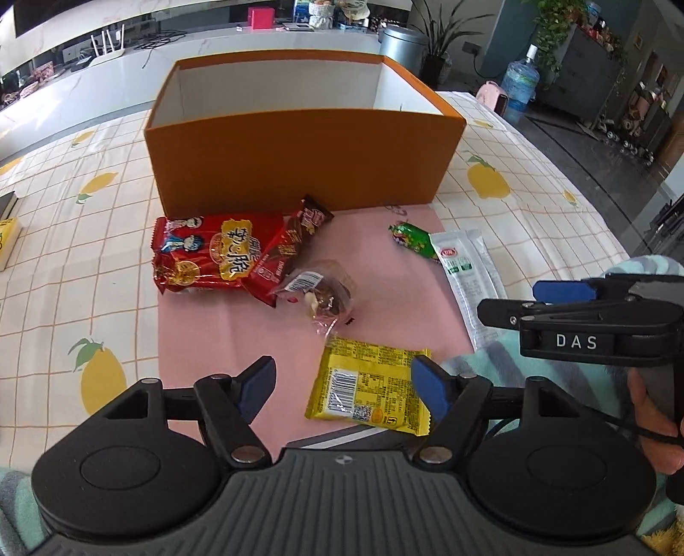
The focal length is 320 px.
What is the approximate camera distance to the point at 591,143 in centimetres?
209.5

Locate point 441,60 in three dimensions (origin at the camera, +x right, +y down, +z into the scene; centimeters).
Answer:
(62.9, -144.3, 160.0)

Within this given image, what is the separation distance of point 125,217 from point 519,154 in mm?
633

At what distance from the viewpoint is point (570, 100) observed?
78.22 inches

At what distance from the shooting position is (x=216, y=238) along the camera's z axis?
247 millimetres

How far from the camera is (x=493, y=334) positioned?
0.254 m

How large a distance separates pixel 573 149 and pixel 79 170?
8.800 ft

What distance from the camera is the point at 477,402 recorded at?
8.1 centimetres

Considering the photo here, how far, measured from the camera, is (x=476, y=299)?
26.1cm

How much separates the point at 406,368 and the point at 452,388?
0.129 m

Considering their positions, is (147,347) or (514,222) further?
(514,222)

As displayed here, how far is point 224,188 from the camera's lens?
0.254 metres

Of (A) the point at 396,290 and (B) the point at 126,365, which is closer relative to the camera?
(B) the point at 126,365

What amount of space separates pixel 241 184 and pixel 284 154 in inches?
1.84

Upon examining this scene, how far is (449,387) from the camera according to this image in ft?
0.329

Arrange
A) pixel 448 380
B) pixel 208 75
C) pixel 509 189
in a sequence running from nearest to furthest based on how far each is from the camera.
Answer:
pixel 448 380 < pixel 208 75 < pixel 509 189

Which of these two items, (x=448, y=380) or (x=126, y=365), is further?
(x=126, y=365)

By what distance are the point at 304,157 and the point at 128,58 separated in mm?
1560

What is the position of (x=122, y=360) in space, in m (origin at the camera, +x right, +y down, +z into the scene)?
(-0.171, 0.058, 0.200)

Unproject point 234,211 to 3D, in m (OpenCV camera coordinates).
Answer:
(-0.101, -0.069, 0.278)

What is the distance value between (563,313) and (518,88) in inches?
99.78

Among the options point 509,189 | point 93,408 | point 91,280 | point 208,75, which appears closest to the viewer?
point 93,408

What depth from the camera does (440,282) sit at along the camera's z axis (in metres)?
0.289
